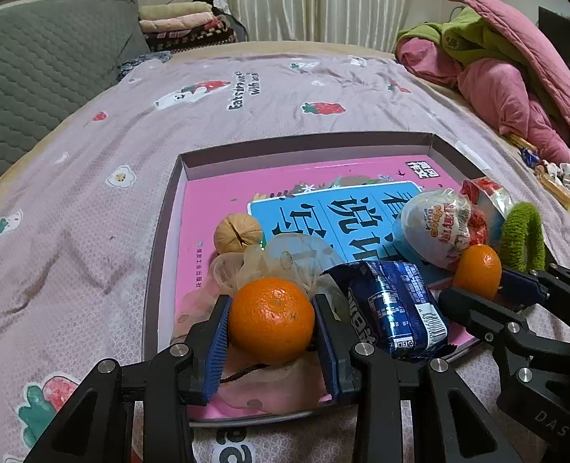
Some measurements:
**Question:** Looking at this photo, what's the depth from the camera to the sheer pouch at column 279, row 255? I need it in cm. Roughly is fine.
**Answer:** It's about 13 cm away.

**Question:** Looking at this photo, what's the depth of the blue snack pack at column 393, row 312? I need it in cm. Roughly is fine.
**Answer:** It's about 9 cm away.

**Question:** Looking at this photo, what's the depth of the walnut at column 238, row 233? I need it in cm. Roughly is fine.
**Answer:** It's about 15 cm away.

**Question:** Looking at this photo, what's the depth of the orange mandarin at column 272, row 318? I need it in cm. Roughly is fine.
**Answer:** It's about 9 cm away.

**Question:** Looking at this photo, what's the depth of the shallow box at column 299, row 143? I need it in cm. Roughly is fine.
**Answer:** It's about 25 cm away.

